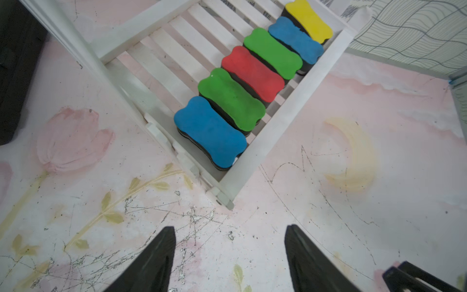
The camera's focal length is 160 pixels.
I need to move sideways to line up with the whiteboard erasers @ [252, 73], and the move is 2.4 centimetres right.
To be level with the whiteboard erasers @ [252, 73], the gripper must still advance 12.9 centimetres.
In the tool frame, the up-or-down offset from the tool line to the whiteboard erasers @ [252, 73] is 7.0 centimetres up.
